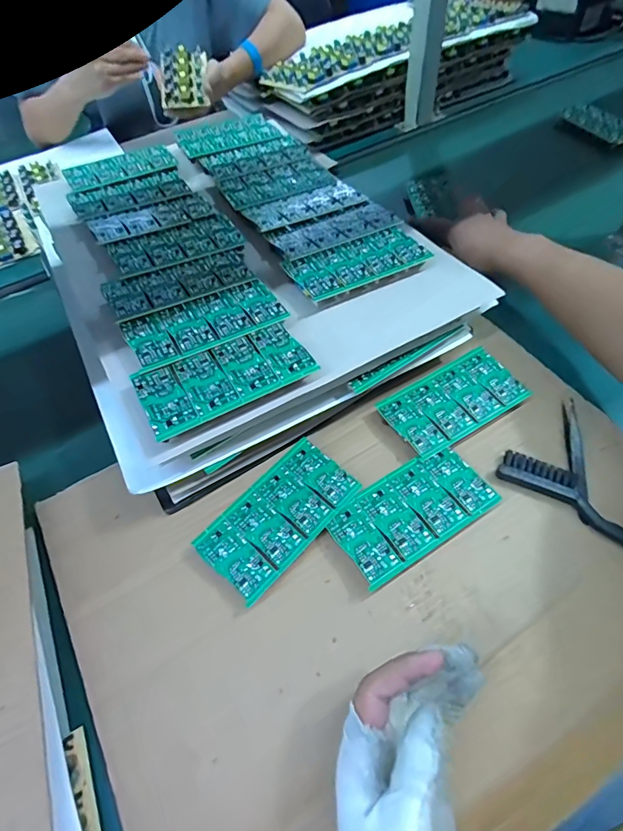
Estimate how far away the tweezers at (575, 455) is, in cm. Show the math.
Edges: (570, 398), (581, 497)
Actual span across the line of sight ≈ 9.2 cm
Apparent span = √((581 − 570)² + (497 − 398)²) = 100 px
Focal length ≈ 420 px
Distance from the camera = focal length × actual span ÷ apparent span = 420 × 9.2 ÷ 100 = 38.6 cm
